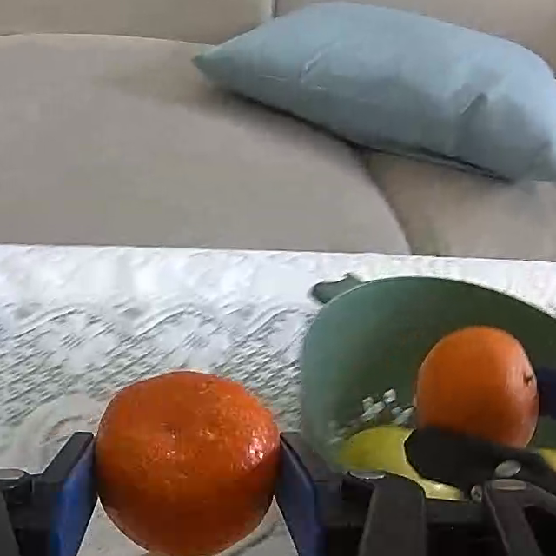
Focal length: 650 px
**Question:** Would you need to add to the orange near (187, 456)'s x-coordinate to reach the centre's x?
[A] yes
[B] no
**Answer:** A

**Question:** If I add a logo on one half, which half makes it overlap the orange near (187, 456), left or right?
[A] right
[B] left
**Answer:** B

